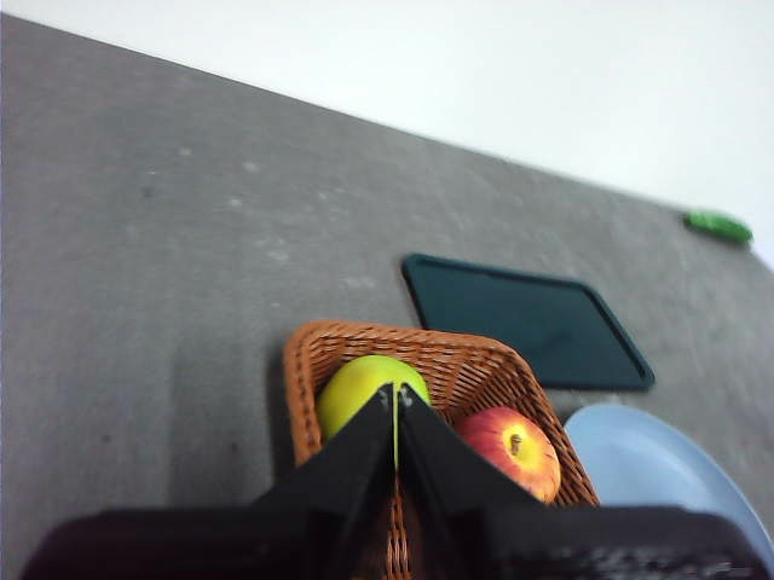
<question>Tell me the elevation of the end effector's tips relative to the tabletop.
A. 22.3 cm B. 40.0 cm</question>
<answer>A. 22.3 cm</answer>
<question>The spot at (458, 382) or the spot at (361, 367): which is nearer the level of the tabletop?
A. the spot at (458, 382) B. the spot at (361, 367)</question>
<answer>A. the spot at (458, 382)</answer>
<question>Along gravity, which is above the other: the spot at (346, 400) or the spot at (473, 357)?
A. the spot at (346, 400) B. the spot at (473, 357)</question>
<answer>A. the spot at (346, 400)</answer>
